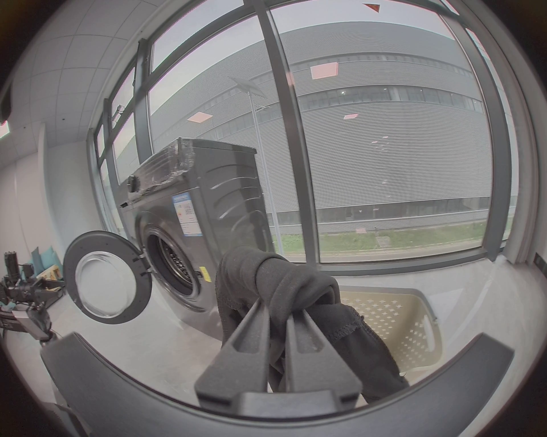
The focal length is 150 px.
- Please tell me the depth of point x=226, y=239 as seen from the camera. Answer in metres. A rough figure will do. Number only.
= 0.39
- Estimate how far from the lens point x=388, y=209 is. Answer in metres. A rough figure will do. Number only.
= 0.74
- distance camera point x=175, y=118
Answer in metres. A rough figure will do. Number only.
= 1.04
- Where along the depth axis is point x=359, y=96, counting from the camera, in metres? A rough figure will do. Number only.
= 0.56
- Check: point x=168, y=168 nearer than 0.7 m to camera? Return a boolean.
= true
- ok so point x=391, y=306 and point x=308, y=201, which one is further away from the camera in this shot
= point x=308, y=201
- how far between point x=168, y=168 and point x=391, y=306
Answer in metres. A rough figure will do. Number only.
= 0.72
